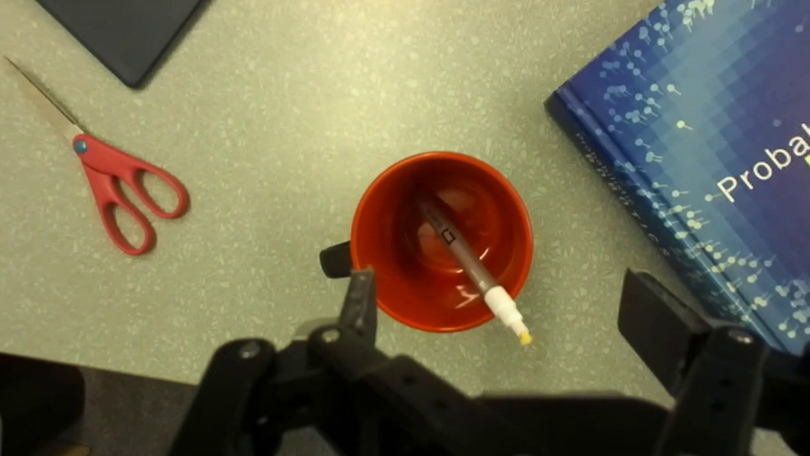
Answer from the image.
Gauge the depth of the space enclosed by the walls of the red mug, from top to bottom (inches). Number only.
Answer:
3.2
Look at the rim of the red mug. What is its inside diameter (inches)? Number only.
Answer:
3.2
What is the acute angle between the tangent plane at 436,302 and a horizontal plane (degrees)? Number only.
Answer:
86
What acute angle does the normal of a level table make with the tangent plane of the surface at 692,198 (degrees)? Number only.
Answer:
90
